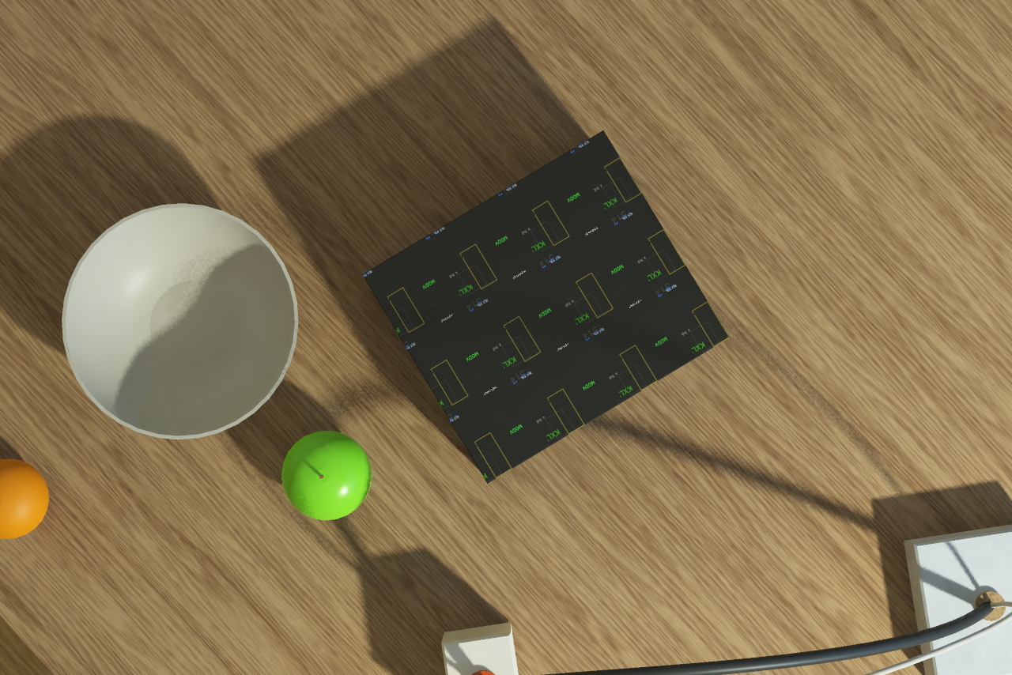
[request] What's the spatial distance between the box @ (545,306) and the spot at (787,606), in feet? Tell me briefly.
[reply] 1.1 feet
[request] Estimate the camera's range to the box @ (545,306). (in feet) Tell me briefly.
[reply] Roughly 4.3 feet from the viewpoint.
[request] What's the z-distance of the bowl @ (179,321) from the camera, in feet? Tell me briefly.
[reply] The camera is 4.6 feet from the bowl @ (179,321).
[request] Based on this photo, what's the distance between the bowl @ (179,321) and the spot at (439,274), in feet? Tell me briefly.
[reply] Close to 0.8 feet.
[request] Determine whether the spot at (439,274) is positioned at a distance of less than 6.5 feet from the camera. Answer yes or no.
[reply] Yes.
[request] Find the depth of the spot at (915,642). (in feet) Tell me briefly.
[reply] The spot at (915,642) sits about 4.2 feet away.
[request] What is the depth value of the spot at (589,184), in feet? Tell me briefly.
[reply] Maybe 4.4 feet.
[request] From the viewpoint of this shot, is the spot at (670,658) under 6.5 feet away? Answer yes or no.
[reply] Yes.
